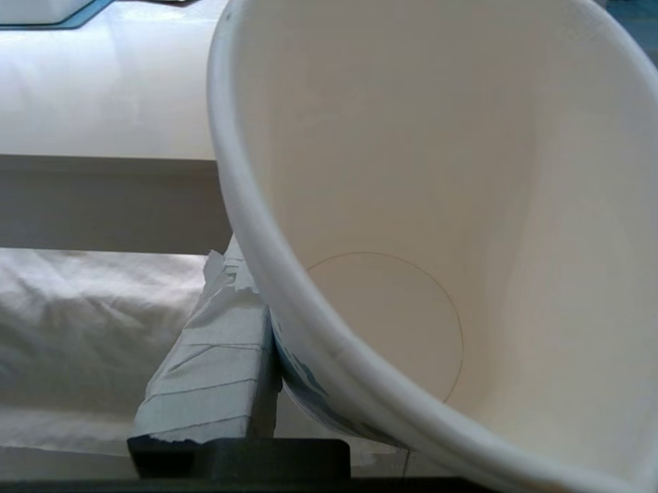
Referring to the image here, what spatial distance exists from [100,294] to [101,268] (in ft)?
0.140

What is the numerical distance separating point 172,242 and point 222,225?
5.3cm

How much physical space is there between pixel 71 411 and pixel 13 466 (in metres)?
0.205

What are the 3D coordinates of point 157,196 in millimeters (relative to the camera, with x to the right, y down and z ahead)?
(-133, -39, 354)

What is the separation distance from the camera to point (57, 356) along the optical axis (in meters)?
0.687

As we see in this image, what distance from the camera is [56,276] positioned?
2.229 ft

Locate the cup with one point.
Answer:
(449,226)

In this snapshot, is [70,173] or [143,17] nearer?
[70,173]

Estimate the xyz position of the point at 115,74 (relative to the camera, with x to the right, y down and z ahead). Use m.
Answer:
(-0.208, -0.168, 0.448)

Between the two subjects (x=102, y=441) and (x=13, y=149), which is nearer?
(x=13, y=149)

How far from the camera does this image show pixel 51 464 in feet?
2.505

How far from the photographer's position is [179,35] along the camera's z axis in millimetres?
545

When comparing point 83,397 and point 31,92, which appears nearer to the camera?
point 31,92

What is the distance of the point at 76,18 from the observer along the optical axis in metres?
0.586

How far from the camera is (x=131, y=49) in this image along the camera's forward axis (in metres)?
0.506

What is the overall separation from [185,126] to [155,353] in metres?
0.409

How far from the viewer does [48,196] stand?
36.4 centimetres

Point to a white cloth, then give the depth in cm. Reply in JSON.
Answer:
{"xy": [32, 331], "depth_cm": 67.8}

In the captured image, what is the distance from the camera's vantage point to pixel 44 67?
46.6cm
